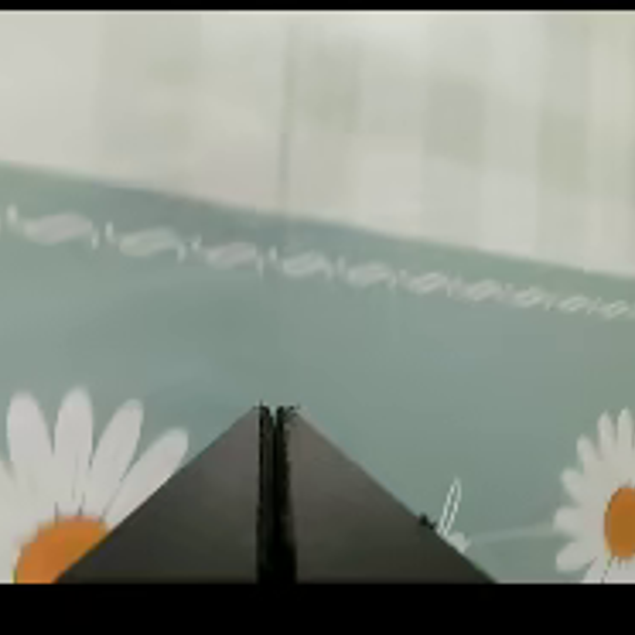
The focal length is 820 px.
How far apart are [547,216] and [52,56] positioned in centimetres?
26.3

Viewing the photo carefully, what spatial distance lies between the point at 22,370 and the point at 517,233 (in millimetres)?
254

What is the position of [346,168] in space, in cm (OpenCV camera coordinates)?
(1.3, -6.5, 35.7)

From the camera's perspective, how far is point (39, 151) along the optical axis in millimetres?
279

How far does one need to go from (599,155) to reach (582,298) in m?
0.081

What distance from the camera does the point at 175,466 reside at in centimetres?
30.8

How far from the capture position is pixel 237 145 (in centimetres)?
32.5

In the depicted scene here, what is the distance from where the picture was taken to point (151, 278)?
0.997ft

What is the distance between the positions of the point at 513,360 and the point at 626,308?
0.096 meters

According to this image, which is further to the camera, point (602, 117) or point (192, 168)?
point (602, 117)

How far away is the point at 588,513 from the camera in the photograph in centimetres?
44.3

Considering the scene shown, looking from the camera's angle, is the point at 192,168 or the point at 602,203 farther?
the point at 602,203

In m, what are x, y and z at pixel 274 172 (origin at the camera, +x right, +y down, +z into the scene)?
(-0.017, -0.060, 0.335)

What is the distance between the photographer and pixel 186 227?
0.312 metres

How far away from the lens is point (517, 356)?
0.417m

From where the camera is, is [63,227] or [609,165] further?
[609,165]

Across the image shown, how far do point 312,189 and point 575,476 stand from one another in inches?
8.49

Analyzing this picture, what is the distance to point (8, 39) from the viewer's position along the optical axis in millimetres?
272

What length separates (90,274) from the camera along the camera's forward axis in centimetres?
29.0

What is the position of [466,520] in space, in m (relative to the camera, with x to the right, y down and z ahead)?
(0.070, 0.096, 0.392)
